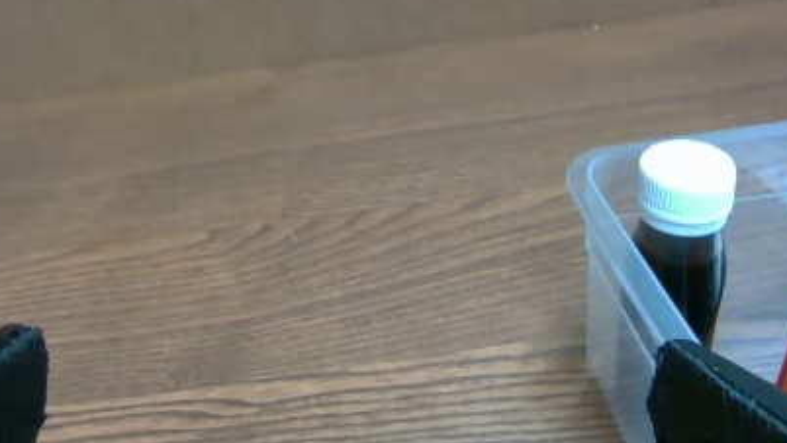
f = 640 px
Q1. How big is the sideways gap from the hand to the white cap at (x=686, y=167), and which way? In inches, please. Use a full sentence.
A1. To line the gripper up with the white cap at (x=686, y=167), it needs to move 4.5 inches right.

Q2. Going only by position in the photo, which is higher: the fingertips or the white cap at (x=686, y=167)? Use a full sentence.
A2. The white cap at (x=686, y=167) is higher in the photo.

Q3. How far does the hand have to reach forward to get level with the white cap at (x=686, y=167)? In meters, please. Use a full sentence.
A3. In the pointing direction, the distance still to close between the jaws and the white cap at (x=686, y=167) is 0.115 meters.

